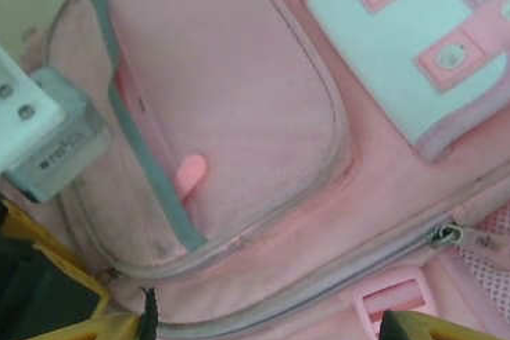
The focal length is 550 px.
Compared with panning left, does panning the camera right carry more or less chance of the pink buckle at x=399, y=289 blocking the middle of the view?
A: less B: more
B
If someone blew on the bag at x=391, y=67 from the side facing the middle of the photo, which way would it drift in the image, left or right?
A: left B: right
B
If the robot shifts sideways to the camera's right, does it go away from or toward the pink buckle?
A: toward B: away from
A
